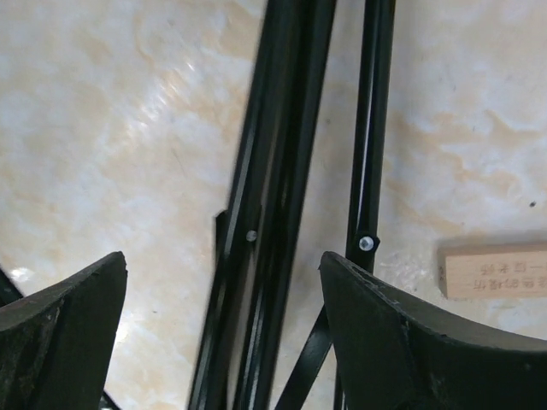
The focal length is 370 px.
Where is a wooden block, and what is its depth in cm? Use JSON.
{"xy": [538, 269], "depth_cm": 18.0}
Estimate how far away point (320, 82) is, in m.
0.170
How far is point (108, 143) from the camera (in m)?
0.241
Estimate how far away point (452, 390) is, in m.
0.062
